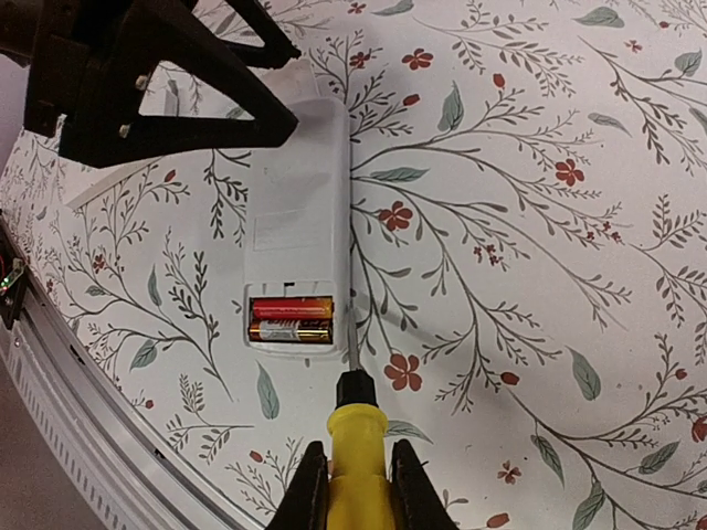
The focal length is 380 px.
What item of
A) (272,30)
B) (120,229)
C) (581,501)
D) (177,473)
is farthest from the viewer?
(120,229)

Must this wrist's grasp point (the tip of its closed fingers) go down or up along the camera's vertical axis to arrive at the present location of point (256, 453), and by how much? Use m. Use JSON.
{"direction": "down", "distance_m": 0.050}

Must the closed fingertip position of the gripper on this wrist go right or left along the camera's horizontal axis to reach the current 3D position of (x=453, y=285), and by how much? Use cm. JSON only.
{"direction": "right", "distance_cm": 4.3}

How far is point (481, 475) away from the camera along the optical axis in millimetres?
146

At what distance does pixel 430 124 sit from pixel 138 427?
263mm

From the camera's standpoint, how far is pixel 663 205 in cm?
13.8

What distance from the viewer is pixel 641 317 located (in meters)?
0.14

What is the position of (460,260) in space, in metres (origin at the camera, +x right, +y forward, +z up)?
(0.048, 0.167, 0.001)

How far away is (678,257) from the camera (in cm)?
13.2

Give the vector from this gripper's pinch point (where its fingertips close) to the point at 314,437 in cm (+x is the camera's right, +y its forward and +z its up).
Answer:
(-2.2, 8.0, -3.5)

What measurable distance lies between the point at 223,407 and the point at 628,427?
0.680ft

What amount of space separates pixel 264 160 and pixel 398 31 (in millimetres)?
115

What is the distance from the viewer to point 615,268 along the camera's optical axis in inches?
5.63

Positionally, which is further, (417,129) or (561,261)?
(417,129)

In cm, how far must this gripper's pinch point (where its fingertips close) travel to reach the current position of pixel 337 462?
1.3

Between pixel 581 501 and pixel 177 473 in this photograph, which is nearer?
pixel 581 501

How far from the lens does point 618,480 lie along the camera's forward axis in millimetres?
124

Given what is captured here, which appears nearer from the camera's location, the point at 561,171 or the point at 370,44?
the point at 561,171

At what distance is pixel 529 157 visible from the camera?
0.16m

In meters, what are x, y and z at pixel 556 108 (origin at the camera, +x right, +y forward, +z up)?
(0.102, 0.163, 0.079)

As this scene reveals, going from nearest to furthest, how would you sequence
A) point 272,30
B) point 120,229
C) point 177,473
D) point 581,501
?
point 581,501
point 272,30
point 177,473
point 120,229

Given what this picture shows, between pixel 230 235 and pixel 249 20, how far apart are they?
0.12 m

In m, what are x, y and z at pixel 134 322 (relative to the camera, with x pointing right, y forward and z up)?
(-0.151, 0.226, -0.041)

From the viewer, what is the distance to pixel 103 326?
23.8 cm

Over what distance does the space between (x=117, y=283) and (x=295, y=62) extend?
199 mm

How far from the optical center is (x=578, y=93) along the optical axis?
160 millimetres

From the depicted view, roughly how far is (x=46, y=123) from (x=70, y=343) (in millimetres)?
236
